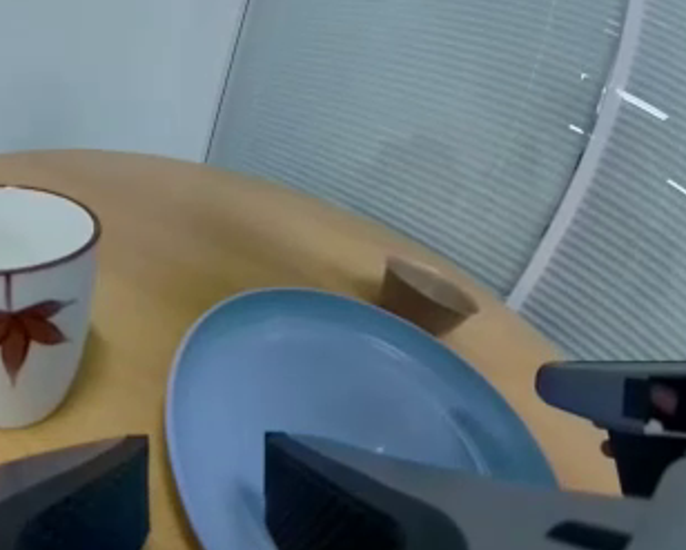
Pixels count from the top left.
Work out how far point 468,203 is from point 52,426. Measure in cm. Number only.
82.9

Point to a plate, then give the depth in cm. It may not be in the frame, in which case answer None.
361,388, 24.4 centimeters

